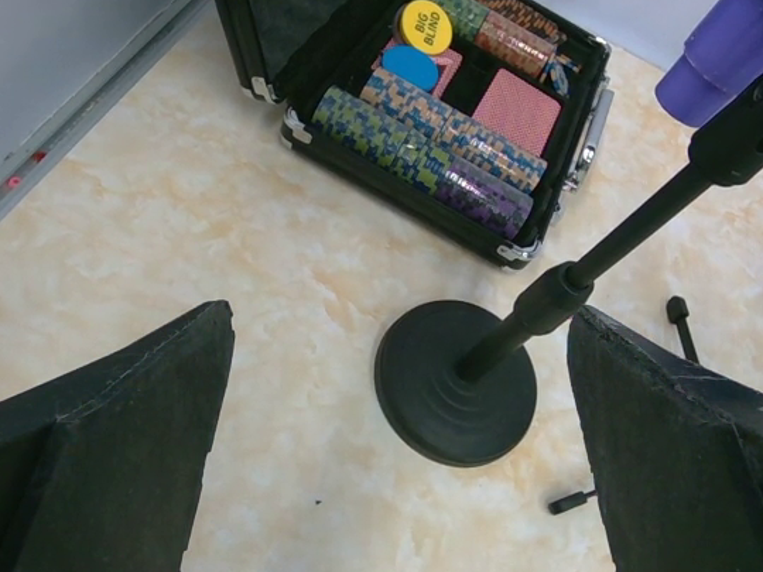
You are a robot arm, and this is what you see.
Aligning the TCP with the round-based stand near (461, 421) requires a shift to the right.
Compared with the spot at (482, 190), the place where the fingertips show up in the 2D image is lower.
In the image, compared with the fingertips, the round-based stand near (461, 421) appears lower.
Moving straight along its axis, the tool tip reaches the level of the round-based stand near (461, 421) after 77 millimeters.
